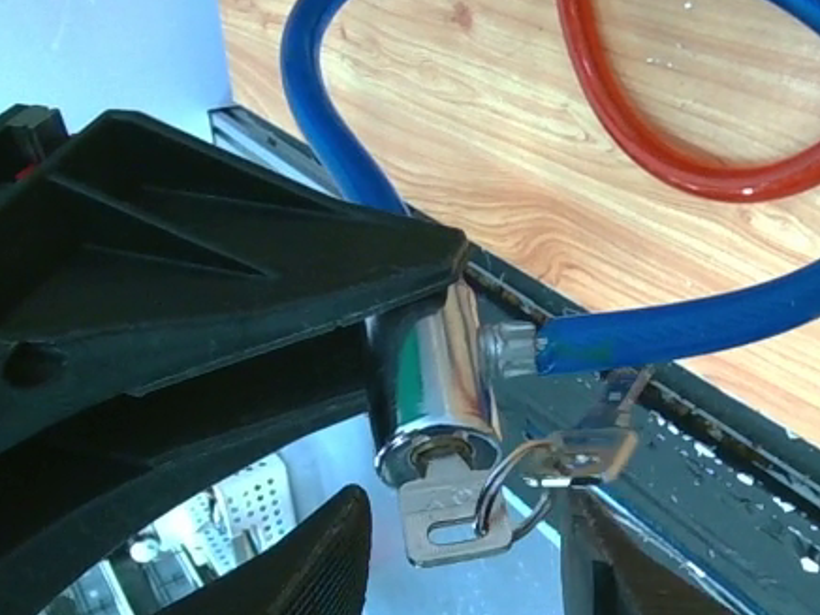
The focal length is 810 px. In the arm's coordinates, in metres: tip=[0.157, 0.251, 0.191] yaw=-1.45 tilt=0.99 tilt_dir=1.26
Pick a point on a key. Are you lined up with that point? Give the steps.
Key: at (439, 499)
Where the gripper would land, going straight down: (468, 505)
Error right in the image ~ -0.001 m
Error up in the image ~ 0.004 m
Image right, in the arm's axes = (cos(yaw), sin(yaw)) = (cos(-1.45), sin(-1.45)) = (0.121, -0.993)
Image up, in the arm's axes = (-sin(yaw), cos(yaw)) = (0.993, 0.121)
Move = error right * image right + error up * image up = -0.001 * (0.121, -0.993) + 0.004 * (0.993, 0.121) = (0.004, 0.001) m
New position = tip + move = (0.157, 0.251) + (0.004, 0.001) = (0.161, 0.252) m
Length of the move = sqrt(0.004**2 + 0.001**2) = 0.004 m
Lined up (within 0.02 m)? 0.004 < 0.02, so yes
